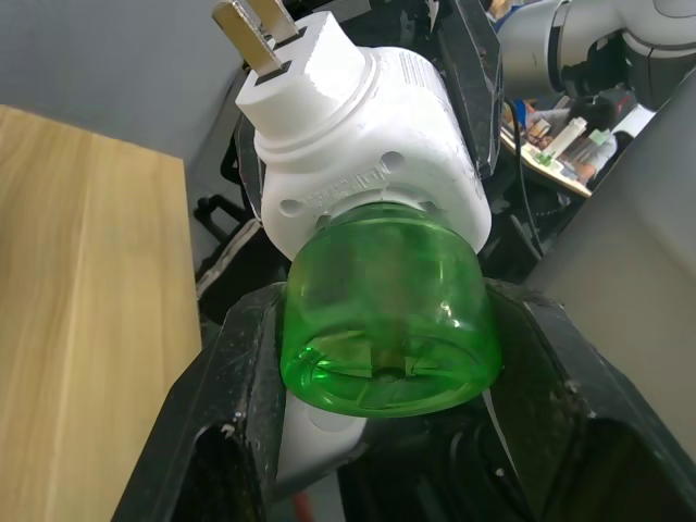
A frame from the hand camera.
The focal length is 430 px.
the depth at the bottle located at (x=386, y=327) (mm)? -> 73
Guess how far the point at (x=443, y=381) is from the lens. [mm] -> 80
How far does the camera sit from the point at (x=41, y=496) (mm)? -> 250
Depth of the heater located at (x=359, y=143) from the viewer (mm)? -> 86
